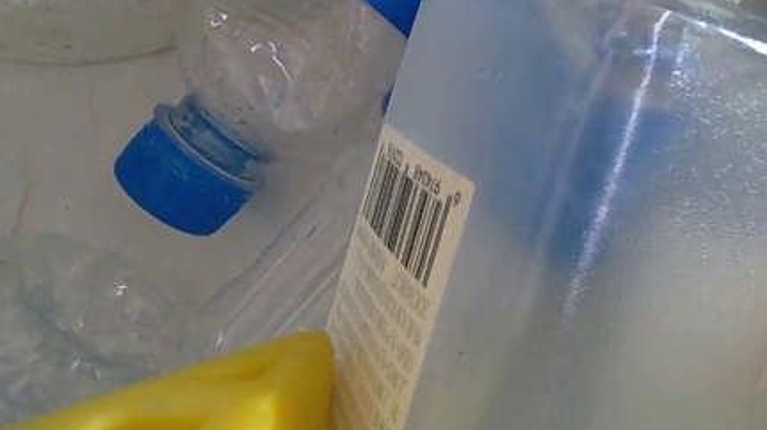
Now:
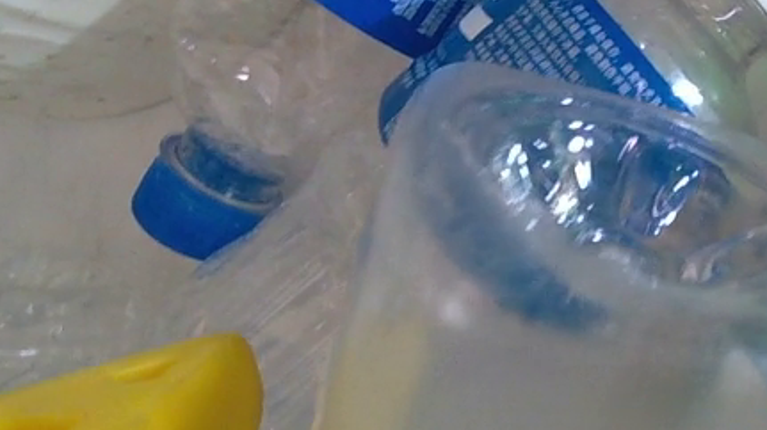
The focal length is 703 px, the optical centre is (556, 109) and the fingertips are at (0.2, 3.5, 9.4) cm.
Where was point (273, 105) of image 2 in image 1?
[292, 83]
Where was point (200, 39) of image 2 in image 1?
[228, 9]
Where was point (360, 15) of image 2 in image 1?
[392, 8]
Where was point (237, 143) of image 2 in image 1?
[245, 116]
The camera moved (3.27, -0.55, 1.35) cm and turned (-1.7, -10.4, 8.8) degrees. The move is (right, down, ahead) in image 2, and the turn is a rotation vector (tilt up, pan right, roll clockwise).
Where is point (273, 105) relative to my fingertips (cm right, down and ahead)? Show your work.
Match in image 1: (292, 83)
Lens distortion: small
Corrected for the turn = (292, 83) rotated by (1.7, 10.4, -8.8) degrees = (427, 93)
Shift in x = 427 - 273 = 154 px
Pixels from centre = 427 - 556 = -129 px
Depth = (focal length * move right - pixels from centre * move ahead) / shift = (703 * 3.27 - (-129) * 1.35) / 154 = (2298.81 - (-174.15)) / 154 = 2472.96 / 154 = 16.1 cm
Right of the camera = (x - centre x) * depth / focal length = (273 - 556) * 16.1 / 703 = -6.5 cm
Down from the camera = (y - centre y) * depth / focal length = (105 - 109) * 16.1 / 703 = -0.1 cm
Offset = (right, down, depth) - fingertips = (-6.5, -0.1, 16.1) - (0.2, 3.5, 9.4) = (-6.7, -3.6, 6.7) cm
Is that point where the fingertips would close? no
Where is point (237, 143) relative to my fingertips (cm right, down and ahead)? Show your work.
Match in image 1: (245, 116)
Lens distortion: small
Corrected for the turn = (245, 116) rotated by (1.7, 10.4, -8.8) degrees = (390, 131)
Shift in x = 390 - 237 = 153 px
Pixels from centre = 390 - 556 = -166 px
Depth = (focal length * move right - pixels from centre * move ahead) / shift = (703 * 3.27 - (-166) * 1.35) / 153 = (2298.81 - (-224.1)) / 153 = 2522.91 / 153 = 16.5 cm
Right of the camera = (x - centre x) * depth / focal length = (237 - 556) * 16.5 / 703 = -7.5 cm
Down from the camera = (y - centre y) * depth / focal length = (143 - 109) * 16.5 / 703 = 0.8 cm
Offset = (right, down, depth) - fingertips = (-7.5, 0.8, 16.5) - (0.2, 3.5, 9.4) = (-7.7, -2.7, 7.1) cm
Is that point where the fingertips would close? no
